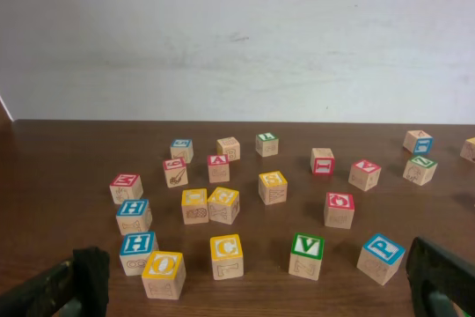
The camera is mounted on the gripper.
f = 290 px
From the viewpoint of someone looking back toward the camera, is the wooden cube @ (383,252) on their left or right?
left

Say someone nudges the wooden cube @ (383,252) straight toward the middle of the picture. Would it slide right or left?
left

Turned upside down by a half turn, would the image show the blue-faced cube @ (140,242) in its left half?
no

